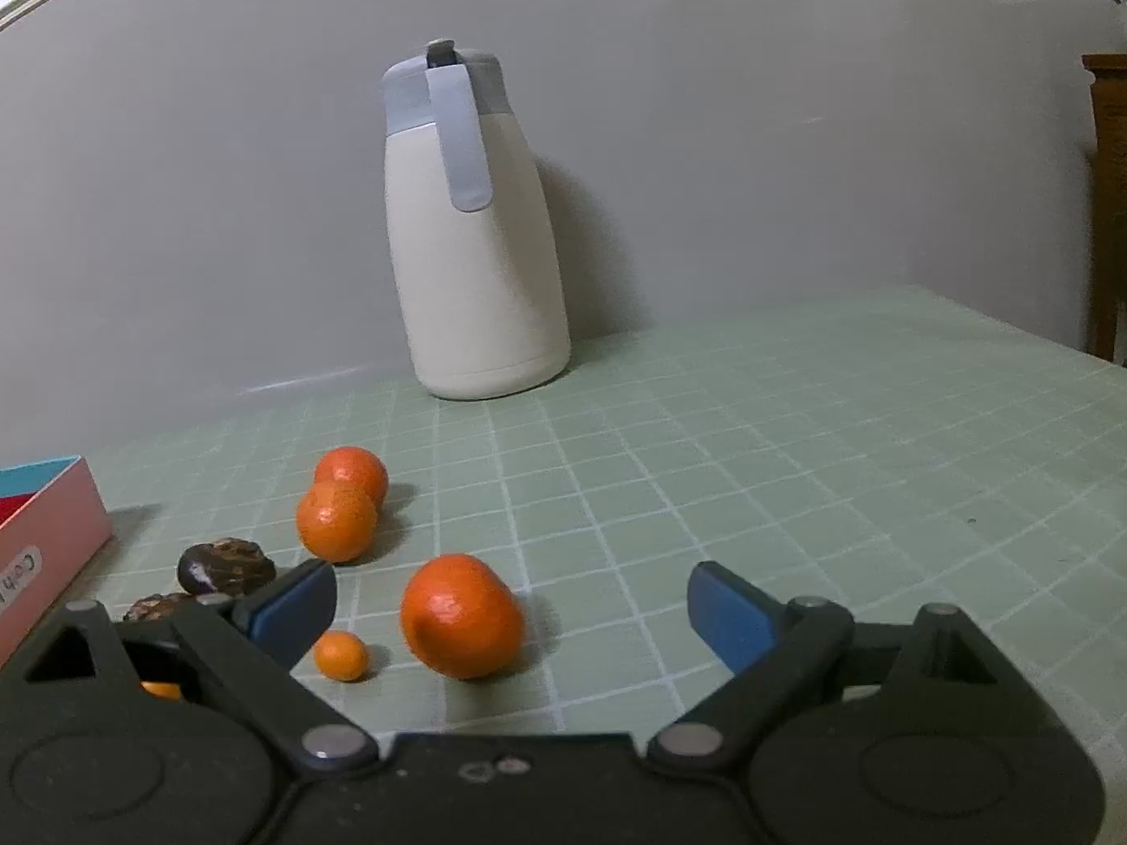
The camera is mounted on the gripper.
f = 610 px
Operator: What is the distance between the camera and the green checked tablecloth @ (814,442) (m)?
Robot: In camera coordinates, the green checked tablecloth @ (814,442) has a depth of 0.317 metres.
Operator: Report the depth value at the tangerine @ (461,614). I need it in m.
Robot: In camera coordinates, the tangerine @ (461,614) has a depth of 0.187 metres.
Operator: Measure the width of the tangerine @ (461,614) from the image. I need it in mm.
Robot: The tangerine @ (461,614) has a width of 46 millimetres.
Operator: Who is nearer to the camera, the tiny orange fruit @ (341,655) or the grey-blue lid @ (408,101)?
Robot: Of the tiny orange fruit @ (341,655) and the grey-blue lid @ (408,101), the lower depth value goes to the tiny orange fruit.
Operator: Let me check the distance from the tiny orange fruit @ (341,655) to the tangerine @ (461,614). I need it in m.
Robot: The segment joining the tiny orange fruit @ (341,655) and the tangerine @ (461,614) has a length of 0.054 metres.
